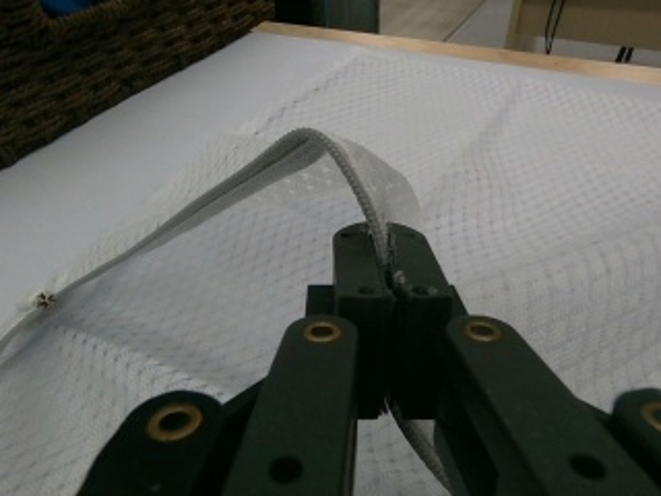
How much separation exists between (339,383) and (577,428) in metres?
0.030

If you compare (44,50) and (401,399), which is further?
(44,50)

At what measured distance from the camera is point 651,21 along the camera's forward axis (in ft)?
3.420

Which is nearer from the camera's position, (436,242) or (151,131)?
(436,242)

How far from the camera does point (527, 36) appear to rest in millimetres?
1212

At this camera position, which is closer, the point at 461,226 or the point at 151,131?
the point at 461,226

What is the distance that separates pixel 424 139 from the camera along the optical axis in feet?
0.858

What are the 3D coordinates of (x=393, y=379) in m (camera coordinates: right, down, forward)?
(0.012, 0.025, 0.085)

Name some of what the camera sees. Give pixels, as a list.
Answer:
- mesh bag (583,176)

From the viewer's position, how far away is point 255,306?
0.182 metres

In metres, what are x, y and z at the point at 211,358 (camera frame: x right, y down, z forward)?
(-0.043, 0.040, 0.165)

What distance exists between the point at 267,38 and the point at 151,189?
0.225 meters

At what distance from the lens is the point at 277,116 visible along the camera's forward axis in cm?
29.4

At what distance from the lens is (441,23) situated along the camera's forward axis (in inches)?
85.54

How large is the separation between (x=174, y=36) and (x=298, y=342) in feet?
1.137

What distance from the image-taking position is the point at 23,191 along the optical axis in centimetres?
25.8

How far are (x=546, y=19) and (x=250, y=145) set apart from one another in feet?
3.982

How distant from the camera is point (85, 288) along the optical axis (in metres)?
0.199
